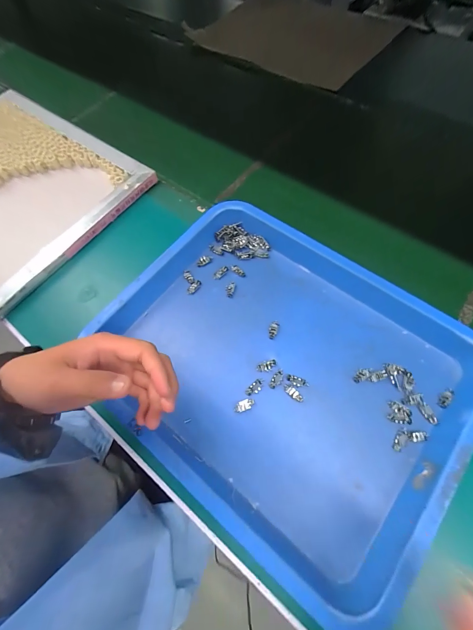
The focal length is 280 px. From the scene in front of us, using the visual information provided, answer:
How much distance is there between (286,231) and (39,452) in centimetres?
38.9

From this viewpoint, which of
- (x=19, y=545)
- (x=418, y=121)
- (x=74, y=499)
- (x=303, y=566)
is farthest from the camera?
(x=418, y=121)

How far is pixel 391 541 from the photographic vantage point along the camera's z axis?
0.902 ft

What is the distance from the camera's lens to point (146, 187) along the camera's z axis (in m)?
0.514

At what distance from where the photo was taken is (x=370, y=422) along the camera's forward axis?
1.100ft

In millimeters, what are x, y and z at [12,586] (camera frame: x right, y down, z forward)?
(-157, 191, 198)

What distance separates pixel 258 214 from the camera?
1.437 feet

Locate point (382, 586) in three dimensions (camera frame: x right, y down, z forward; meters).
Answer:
(0.131, 0.245, 0.253)

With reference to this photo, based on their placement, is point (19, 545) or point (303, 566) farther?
point (303, 566)

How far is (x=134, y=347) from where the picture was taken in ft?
0.802

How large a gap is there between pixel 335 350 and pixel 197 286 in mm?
215

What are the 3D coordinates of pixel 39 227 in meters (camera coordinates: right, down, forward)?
(-0.358, -0.159, 0.511)

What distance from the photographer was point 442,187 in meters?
0.648

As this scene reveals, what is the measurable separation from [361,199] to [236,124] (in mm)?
426

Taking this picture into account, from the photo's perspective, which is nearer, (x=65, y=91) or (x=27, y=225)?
(x=27, y=225)

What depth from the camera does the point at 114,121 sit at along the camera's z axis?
772 mm

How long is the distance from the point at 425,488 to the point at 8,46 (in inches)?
53.47

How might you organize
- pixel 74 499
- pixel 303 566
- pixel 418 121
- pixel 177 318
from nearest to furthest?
pixel 303 566, pixel 74 499, pixel 177 318, pixel 418 121

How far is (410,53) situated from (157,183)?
74.2 cm

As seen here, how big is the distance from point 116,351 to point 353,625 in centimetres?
30.9

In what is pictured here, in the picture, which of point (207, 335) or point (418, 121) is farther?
point (418, 121)

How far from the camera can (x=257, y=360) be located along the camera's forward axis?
0.369 metres

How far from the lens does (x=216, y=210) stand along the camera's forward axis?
0.440 m
